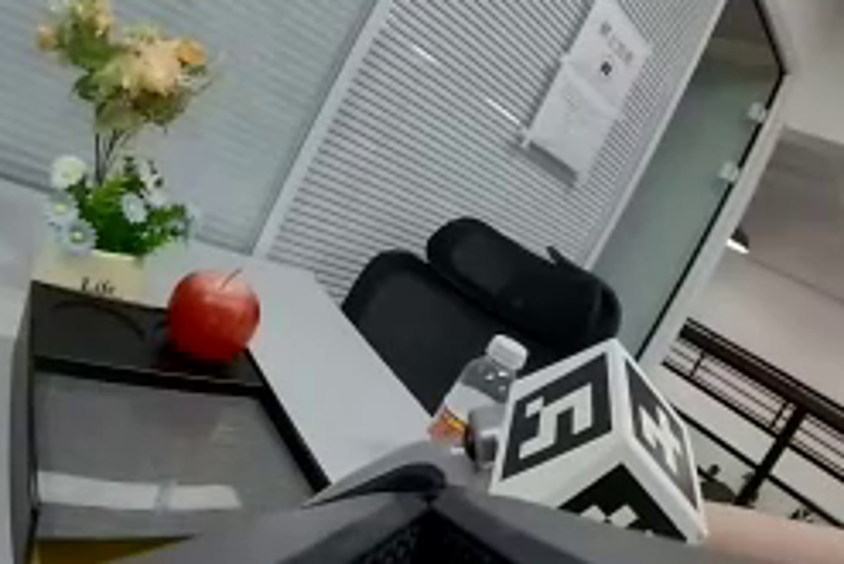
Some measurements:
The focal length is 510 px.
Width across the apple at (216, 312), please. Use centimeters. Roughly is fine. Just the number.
8
